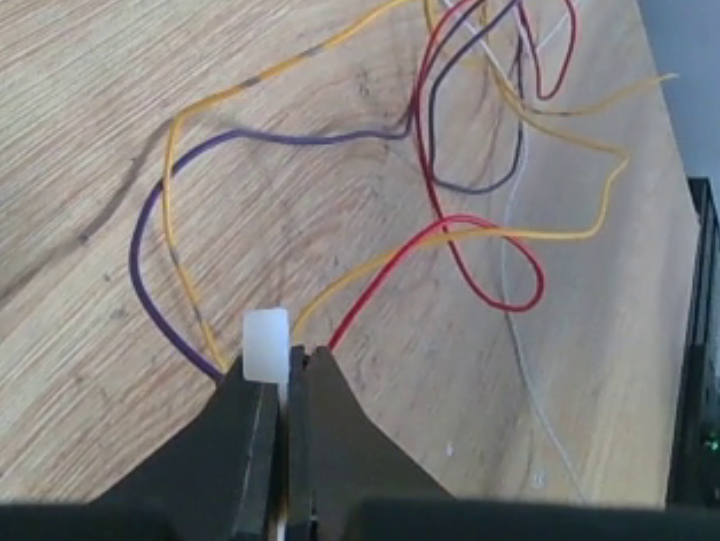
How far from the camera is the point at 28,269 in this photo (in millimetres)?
161

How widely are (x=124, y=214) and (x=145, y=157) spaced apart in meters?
0.016

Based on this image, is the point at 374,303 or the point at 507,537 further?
the point at 374,303

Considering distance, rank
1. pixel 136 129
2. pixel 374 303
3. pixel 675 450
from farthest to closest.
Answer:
pixel 675 450 > pixel 374 303 > pixel 136 129

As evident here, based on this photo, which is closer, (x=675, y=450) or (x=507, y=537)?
(x=507, y=537)

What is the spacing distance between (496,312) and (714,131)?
530 mm

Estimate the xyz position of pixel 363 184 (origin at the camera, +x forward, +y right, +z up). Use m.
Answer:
(0.280, 0.001, 0.027)

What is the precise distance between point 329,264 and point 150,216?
0.074 meters

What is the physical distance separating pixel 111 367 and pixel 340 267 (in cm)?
9.7

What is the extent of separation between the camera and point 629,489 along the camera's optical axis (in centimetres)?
50.1

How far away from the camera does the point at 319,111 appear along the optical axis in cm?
26.2

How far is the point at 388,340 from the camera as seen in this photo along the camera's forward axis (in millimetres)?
280

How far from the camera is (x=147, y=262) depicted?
0.622ft

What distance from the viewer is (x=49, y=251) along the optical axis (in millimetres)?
166

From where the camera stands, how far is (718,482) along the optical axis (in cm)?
59.6

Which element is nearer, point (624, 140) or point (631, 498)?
point (631, 498)

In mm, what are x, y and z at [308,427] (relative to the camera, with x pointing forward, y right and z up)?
(102, -6, -18)

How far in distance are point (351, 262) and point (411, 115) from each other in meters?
0.075

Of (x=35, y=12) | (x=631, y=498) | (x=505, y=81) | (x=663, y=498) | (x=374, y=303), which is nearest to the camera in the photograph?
(x=35, y=12)

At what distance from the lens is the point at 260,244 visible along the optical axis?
8.95 inches

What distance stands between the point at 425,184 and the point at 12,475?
19.8 centimetres

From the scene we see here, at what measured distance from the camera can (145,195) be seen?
192mm

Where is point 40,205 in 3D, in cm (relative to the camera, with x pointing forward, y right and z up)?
(16.6, -6.1, 1.2)
